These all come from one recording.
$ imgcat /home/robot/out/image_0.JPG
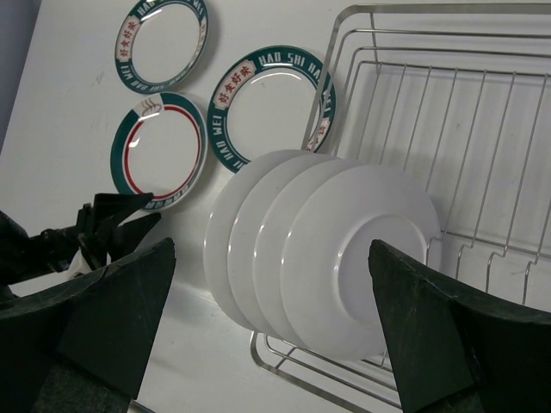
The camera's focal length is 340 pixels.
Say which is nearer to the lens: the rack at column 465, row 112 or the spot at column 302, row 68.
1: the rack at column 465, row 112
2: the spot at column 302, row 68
1
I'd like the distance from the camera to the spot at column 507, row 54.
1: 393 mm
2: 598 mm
1
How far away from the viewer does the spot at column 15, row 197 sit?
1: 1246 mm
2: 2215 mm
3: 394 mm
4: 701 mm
4
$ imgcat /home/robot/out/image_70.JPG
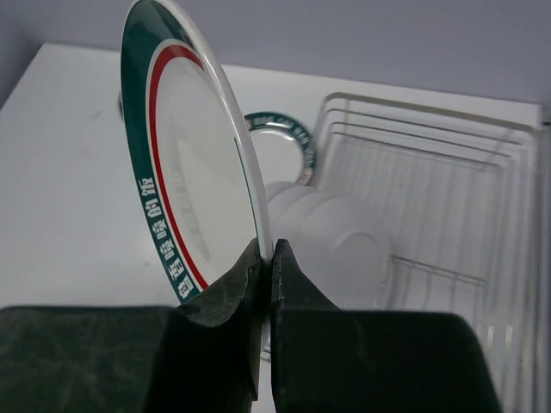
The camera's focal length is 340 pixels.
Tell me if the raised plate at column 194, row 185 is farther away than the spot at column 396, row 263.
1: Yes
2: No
2
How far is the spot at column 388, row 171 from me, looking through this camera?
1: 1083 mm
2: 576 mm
2
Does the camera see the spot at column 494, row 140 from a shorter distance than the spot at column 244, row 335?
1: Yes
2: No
2
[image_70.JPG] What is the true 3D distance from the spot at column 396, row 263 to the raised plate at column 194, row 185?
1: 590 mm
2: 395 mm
2
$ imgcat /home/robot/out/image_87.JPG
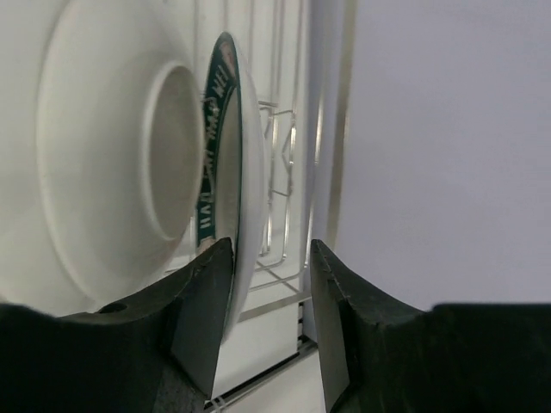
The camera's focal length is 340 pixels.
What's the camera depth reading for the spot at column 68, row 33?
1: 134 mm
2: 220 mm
1
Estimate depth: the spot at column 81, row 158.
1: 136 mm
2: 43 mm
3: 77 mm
1
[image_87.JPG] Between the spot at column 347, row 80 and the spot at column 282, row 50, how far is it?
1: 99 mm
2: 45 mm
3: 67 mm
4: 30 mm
1
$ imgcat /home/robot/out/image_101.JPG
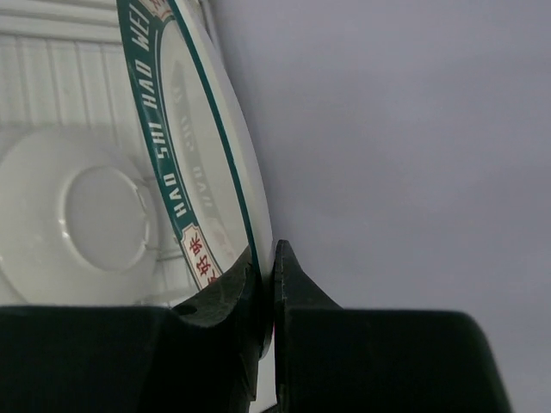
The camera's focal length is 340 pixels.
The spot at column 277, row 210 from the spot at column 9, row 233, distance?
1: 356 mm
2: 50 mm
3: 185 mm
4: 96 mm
1
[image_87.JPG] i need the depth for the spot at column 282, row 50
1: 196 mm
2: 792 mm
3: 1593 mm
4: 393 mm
4
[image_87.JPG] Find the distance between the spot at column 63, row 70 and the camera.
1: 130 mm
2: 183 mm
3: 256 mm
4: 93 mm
1
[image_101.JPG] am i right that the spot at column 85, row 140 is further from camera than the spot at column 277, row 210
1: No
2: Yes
1
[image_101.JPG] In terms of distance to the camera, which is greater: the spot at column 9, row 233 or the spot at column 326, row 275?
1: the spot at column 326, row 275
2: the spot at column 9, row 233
1
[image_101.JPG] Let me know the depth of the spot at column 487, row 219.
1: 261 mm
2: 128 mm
1
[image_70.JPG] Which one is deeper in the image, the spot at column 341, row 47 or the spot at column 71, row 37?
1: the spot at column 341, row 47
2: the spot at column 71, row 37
2
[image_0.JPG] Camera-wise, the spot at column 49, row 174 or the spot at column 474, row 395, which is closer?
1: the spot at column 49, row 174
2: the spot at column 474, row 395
2
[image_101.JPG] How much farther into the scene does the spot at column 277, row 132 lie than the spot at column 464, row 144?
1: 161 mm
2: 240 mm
2
